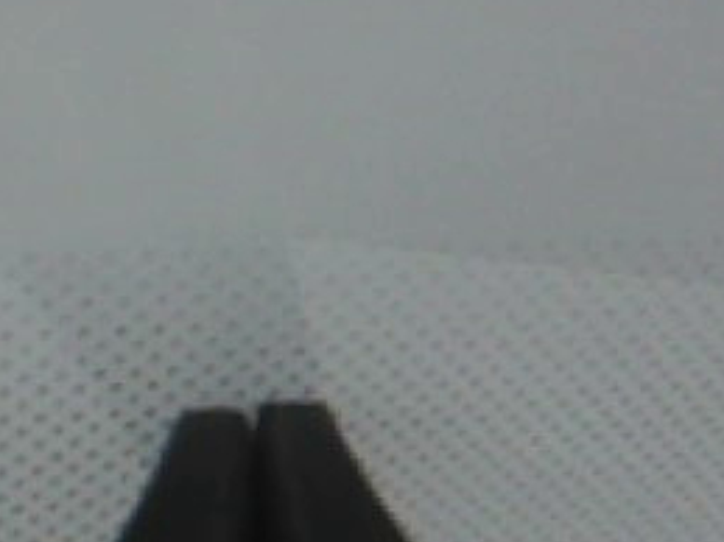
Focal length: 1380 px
The spot at pixel (18,18) is how far from the camera?
1) 11cm 2) 3cm 3) 2cm 4) 6cm
1
Say how far the spot at pixel (554,459) is from the spot at pixel (18,18).
1) 7cm 2) 12cm
1
Find the distance between the spot at pixel (554,459) and the camera.
1) 8cm 2) 14cm
2
How far away from the viewer does the spot at pixel (554,163) sit?
1) 6cm 2) 13cm
2
What distance is the spot at pixel (482,88) from the camera at?
1) 6cm 2) 12cm 3) 26cm
2
